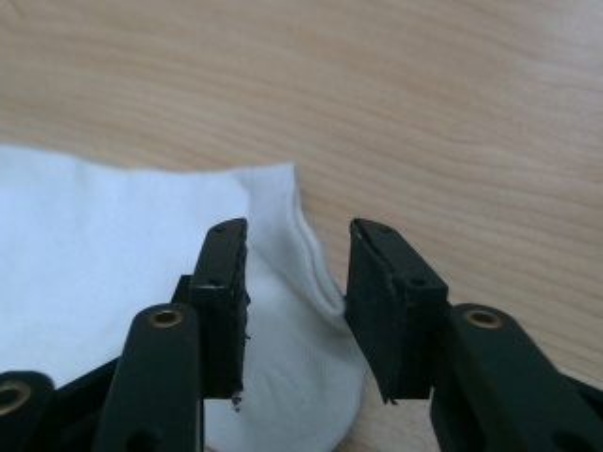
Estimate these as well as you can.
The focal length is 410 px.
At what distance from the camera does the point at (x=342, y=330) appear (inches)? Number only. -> 3.9
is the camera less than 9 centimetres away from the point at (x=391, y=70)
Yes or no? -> no
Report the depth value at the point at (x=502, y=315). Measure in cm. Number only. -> 7.2
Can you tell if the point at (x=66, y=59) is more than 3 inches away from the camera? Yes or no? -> yes
